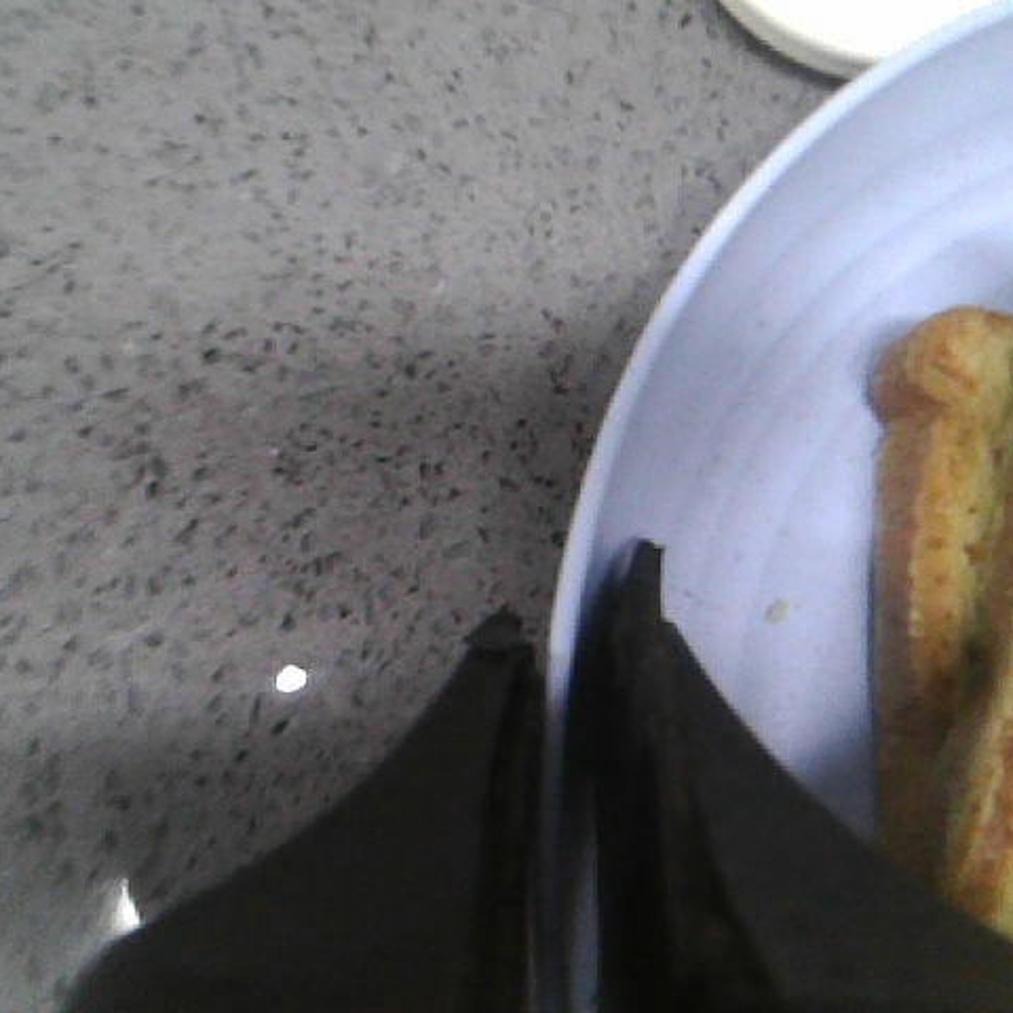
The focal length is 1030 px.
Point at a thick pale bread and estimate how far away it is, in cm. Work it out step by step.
Pixel: (950, 380)
Opposite edges: (877, 757), (970, 309)
Size in the image = √((970 - 877)² + (757 - 309)²) = 458 px
True size ≈ 6.6 cm
Distance = focal length · true size / size in the image = 1030 · 6.6 / 458 = 14.8 cm
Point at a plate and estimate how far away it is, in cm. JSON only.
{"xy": [935, 188], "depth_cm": 16.8}
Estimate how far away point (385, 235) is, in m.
0.16
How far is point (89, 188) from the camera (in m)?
0.16
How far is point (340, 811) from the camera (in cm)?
7.6
